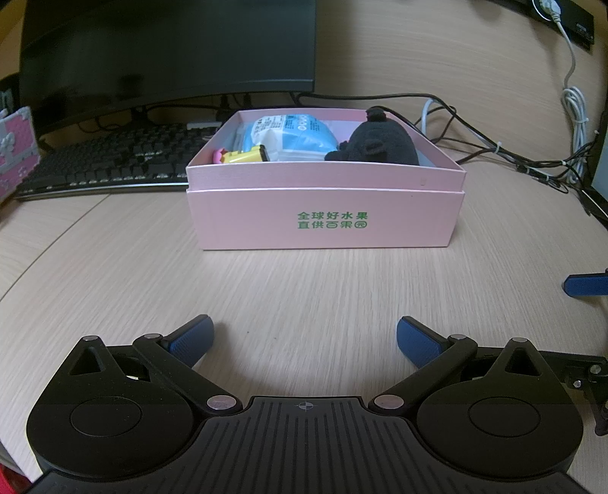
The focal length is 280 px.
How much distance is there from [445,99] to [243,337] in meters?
0.458

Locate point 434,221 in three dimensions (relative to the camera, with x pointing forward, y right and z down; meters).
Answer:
(0.192, 0.095, -0.020)

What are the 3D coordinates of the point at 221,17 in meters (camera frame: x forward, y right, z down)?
(0.266, -0.108, -0.302)

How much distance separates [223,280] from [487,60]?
0.499 meters

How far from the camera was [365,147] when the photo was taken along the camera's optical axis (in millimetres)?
209

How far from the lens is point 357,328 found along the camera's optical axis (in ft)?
0.498

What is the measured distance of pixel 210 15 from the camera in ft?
0.866

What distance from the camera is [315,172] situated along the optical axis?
169mm

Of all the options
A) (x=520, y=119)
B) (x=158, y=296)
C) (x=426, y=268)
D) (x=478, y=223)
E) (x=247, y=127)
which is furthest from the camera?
(x=520, y=119)

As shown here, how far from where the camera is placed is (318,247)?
0.204 m

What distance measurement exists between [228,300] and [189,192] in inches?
2.92

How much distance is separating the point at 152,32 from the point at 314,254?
402 millimetres

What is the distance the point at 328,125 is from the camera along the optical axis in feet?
1.059

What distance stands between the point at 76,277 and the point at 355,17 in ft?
1.629

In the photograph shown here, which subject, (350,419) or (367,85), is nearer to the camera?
(350,419)

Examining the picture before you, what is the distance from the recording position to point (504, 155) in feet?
1.225

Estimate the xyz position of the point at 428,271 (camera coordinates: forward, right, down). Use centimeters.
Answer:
(18.8, 8.9, 1.7)

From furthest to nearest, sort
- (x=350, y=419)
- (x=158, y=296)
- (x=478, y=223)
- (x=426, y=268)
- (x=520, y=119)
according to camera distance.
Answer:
(x=520, y=119)
(x=478, y=223)
(x=426, y=268)
(x=158, y=296)
(x=350, y=419)

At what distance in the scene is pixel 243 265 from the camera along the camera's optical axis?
192 mm

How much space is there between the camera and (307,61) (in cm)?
29.1

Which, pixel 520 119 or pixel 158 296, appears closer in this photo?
pixel 158 296

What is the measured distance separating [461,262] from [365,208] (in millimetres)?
90
